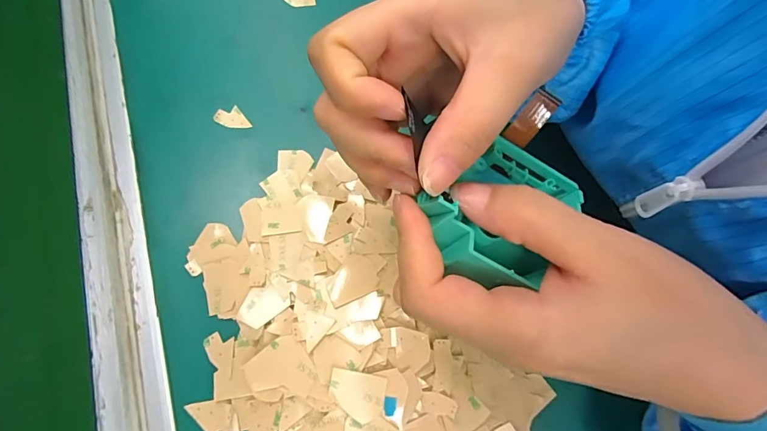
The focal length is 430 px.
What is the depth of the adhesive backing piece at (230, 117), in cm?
30.4
